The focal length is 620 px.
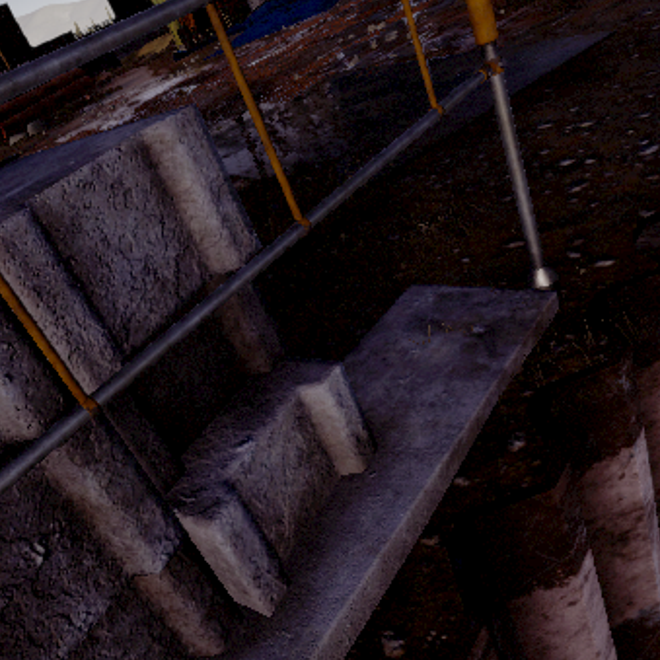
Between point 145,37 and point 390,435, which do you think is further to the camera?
point 145,37

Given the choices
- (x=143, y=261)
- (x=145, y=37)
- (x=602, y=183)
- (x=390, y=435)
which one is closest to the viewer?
(x=143, y=261)

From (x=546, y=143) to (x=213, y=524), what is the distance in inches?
116

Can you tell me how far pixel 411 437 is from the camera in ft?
6.16

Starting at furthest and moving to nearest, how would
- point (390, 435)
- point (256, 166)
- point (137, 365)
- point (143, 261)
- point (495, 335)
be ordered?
1. point (256, 166)
2. point (495, 335)
3. point (390, 435)
4. point (143, 261)
5. point (137, 365)

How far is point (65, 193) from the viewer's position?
47.0 inches

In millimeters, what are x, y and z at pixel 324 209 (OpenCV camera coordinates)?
(-17, -278, 1435)

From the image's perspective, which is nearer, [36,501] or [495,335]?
[36,501]

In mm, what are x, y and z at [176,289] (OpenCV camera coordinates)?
(-359, -95, 1423)

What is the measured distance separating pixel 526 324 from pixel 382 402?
1.81 feet

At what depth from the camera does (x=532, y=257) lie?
2275 millimetres

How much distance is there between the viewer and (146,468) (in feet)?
4.78

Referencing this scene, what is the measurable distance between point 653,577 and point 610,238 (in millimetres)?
1293

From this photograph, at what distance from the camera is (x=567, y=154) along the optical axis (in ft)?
10.7

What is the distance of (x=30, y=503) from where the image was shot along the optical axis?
1126mm

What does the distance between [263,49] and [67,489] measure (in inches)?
528

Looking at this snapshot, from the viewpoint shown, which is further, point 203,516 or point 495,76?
point 495,76

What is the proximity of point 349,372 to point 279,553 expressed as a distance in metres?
0.78

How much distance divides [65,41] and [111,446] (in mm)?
35124

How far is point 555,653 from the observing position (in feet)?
6.39

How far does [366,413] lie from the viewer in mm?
2035

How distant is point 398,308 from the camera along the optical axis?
250cm

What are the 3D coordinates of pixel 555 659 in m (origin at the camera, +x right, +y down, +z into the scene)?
(0.68, 1.00, 1.96)
